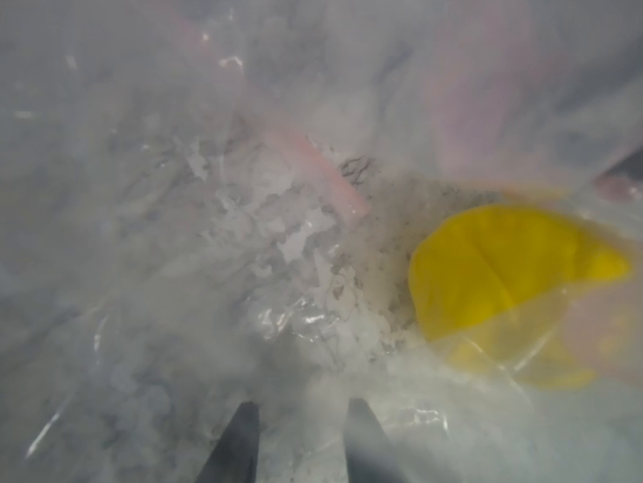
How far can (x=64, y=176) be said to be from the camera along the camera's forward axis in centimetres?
9.3

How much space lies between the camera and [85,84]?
0.10 metres

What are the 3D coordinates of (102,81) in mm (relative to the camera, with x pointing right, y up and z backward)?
(-80, 54, -100)

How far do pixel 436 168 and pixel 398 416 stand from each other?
108mm

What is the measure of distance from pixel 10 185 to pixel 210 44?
0.09m

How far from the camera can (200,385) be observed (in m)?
0.10

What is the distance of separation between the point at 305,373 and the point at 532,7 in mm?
226

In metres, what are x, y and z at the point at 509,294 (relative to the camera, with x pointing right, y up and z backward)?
(0.061, -0.016, -0.099)

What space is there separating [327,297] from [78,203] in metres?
0.10

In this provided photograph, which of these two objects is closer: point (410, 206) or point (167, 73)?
point (167, 73)

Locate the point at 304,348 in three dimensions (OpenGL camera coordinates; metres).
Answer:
(-0.007, -0.040, -0.115)

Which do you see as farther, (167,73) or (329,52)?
(329,52)

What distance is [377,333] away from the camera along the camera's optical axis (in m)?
0.13

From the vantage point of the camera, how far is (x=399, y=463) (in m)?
0.12

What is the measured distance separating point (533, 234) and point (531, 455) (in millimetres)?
114

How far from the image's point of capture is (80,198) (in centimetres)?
9.4

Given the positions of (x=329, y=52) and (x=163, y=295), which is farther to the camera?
(x=329, y=52)

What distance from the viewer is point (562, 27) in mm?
187

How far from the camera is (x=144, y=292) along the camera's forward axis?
9.8 centimetres

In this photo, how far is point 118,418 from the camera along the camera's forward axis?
0.09 m

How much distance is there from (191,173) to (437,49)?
13.5 centimetres
